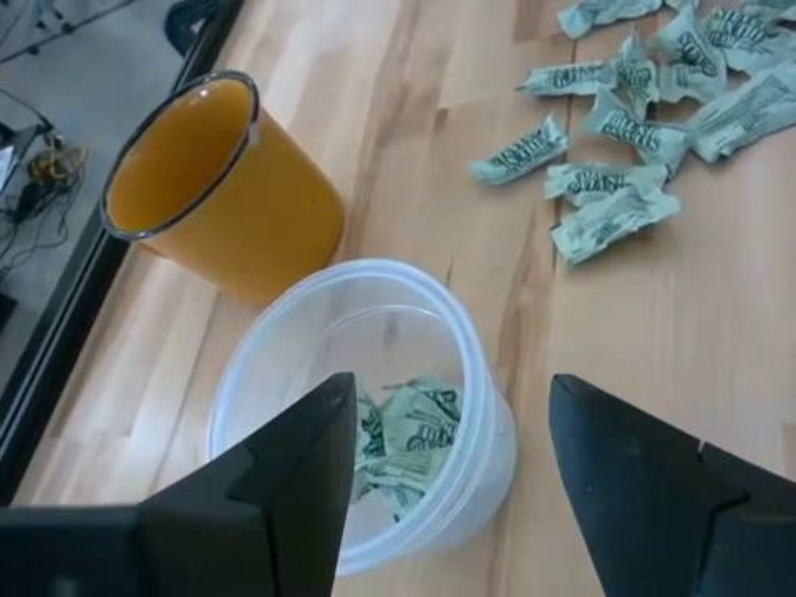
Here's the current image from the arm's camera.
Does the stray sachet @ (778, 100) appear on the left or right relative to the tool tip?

Right.

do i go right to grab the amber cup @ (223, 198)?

No.

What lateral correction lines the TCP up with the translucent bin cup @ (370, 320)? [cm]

Left: 2.5 cm.

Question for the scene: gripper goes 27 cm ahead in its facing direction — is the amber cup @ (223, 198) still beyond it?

No.

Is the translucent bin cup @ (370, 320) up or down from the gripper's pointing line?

Down.

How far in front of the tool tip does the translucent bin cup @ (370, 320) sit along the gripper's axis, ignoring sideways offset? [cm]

10.2 cm.

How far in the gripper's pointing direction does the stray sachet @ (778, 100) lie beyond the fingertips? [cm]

15.9 cm.

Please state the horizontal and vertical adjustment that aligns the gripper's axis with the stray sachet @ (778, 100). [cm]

Right: 15.6 cm, up: 6.0 cm.

